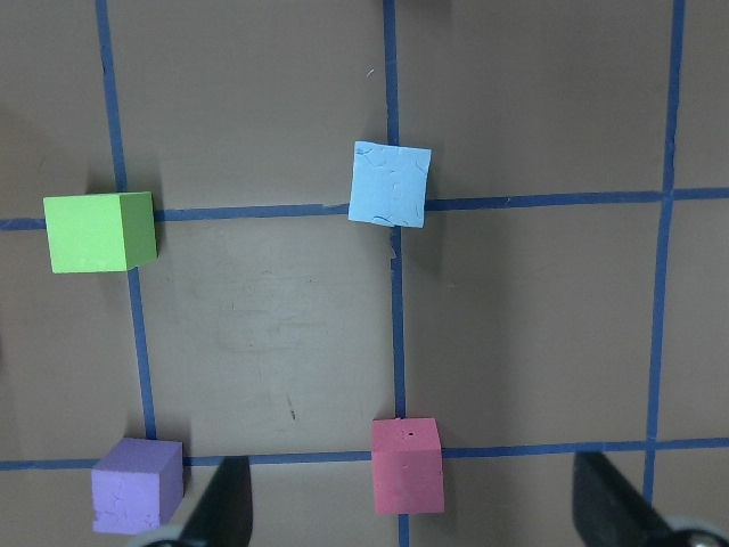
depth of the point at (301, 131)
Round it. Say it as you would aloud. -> forty-six centimetres
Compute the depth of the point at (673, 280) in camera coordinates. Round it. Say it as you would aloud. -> forty-eight centimetres
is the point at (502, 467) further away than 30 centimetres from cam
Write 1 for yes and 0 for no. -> 1
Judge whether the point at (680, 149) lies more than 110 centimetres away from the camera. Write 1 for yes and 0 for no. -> 0
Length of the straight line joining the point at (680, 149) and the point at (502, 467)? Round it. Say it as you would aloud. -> thirty-three centimetres
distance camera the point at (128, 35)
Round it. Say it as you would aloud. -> forty-five centimetres
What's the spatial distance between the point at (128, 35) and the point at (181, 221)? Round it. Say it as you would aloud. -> sixteen centimetres
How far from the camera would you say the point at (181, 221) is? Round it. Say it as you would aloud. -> forty-seven centimetres
